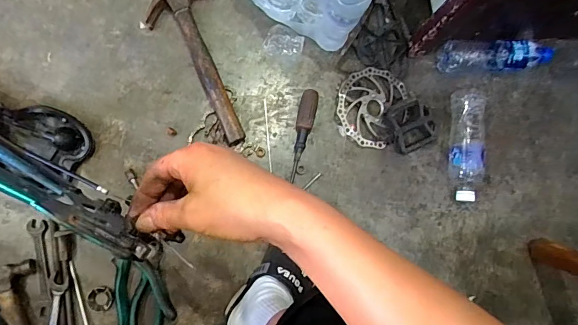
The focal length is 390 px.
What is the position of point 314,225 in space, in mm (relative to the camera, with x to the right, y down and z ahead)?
(17, 42, 256)

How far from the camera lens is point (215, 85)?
70.2cm

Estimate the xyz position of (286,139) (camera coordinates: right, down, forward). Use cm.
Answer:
(-0.5, -4.3, 73.6)

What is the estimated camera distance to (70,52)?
710mm

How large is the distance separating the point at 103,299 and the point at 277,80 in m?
0.496

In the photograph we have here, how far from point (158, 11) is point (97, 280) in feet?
1.628

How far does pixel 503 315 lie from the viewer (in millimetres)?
751

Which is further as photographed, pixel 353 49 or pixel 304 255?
pixel 353 49

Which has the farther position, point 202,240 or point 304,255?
point 202,240

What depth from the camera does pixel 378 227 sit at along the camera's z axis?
73.7cm

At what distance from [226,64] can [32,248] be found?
0.467 metres

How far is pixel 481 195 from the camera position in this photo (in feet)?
2.524

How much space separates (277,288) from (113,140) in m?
0.395

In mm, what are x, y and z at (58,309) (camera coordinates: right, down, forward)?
(-383, 245, 643)

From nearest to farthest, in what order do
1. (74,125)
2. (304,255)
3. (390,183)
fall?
(304,255)
(74,125)
(390,183)

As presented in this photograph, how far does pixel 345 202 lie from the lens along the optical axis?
2.396 feet

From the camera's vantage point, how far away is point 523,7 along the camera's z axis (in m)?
0.639

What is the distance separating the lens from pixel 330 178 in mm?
736

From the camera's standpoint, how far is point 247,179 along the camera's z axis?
273mm

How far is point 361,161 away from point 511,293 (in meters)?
0.393

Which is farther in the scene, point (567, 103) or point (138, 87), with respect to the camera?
point (567, 103)

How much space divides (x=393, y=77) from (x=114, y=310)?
66.5 centimetres

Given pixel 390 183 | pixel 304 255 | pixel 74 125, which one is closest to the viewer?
pixel 304 255
